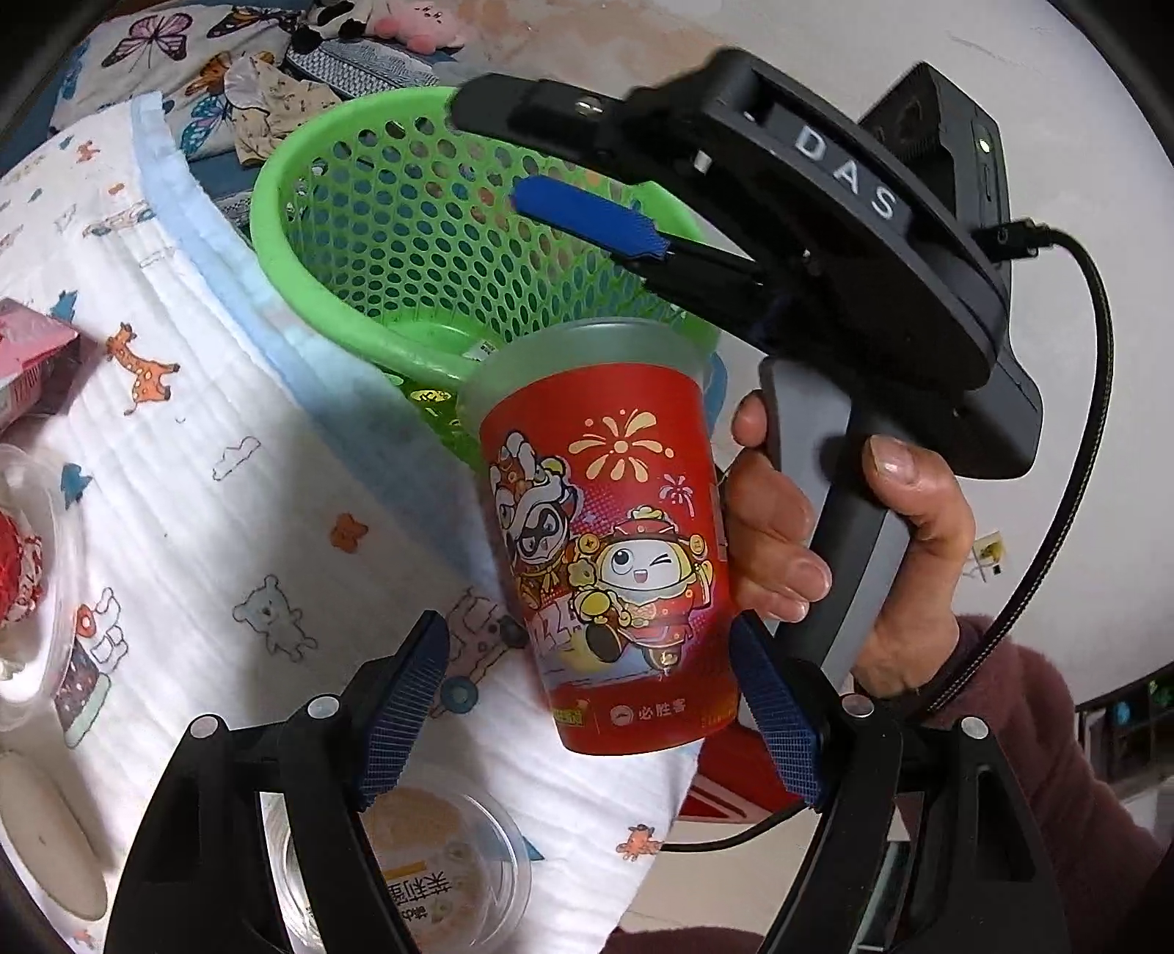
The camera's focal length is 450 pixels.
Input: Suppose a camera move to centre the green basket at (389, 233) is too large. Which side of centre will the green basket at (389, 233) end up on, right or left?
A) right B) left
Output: A) right
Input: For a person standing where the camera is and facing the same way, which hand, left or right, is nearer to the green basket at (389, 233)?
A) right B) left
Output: B) left
